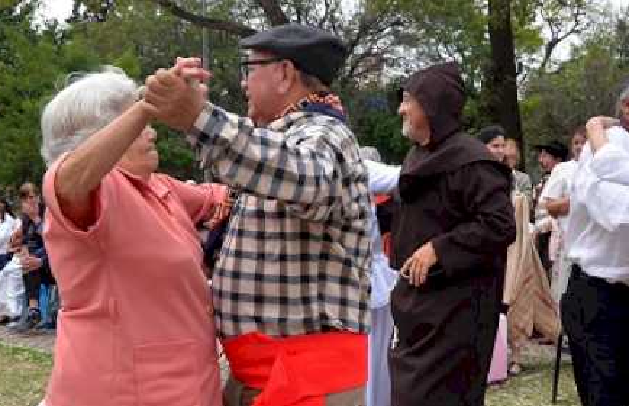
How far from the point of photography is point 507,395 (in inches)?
320

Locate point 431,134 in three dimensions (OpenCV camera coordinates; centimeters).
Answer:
(53, -31, 486)

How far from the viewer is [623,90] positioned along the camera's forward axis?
14.0ft

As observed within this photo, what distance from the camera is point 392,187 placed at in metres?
5.47

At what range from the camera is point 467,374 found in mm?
4881

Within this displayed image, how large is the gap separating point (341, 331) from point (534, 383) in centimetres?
598

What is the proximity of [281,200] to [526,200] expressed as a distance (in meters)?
6.89

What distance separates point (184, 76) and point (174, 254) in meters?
0.61

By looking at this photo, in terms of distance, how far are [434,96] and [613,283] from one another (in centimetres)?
116

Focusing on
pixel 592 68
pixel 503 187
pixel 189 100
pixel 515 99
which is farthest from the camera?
pixel 592 68

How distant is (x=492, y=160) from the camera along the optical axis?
190 inches

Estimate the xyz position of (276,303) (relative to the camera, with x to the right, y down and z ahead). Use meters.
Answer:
(-0.10, 0.27, 2.93)

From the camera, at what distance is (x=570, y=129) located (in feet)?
139

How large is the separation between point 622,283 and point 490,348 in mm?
934

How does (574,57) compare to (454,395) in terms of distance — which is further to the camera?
(574,57)

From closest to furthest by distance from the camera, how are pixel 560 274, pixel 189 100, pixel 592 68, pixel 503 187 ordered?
pixel 189 100 → pixel 503 187 → pixel 560 274 → pixel 592 68

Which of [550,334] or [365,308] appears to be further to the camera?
[550,334]

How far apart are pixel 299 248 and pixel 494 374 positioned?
5927 millimetres

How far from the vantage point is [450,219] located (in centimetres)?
490

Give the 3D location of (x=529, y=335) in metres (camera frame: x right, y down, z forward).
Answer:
(1.96, 1.21, 9.70)

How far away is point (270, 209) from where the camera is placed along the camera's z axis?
2943 millimetres

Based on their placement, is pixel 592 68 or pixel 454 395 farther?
pixel 592 68

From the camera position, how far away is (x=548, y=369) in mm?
9278
